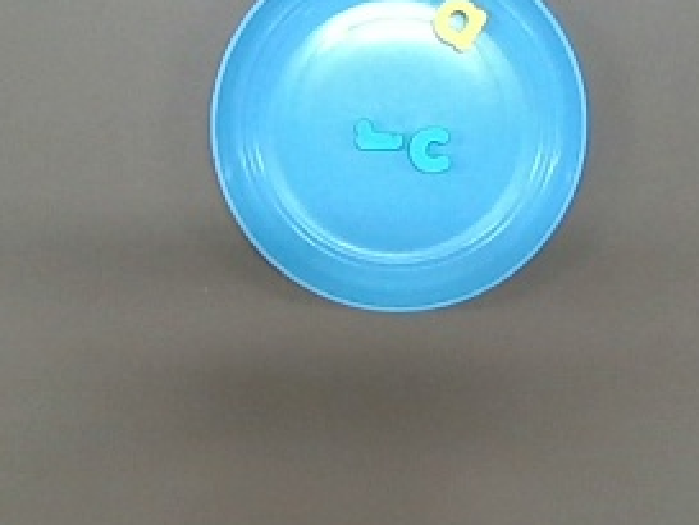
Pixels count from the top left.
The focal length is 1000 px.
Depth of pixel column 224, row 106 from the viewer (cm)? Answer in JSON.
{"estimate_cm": 52}
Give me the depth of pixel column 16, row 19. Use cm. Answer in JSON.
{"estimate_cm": 53}
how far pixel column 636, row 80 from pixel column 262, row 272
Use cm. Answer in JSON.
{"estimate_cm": 23}
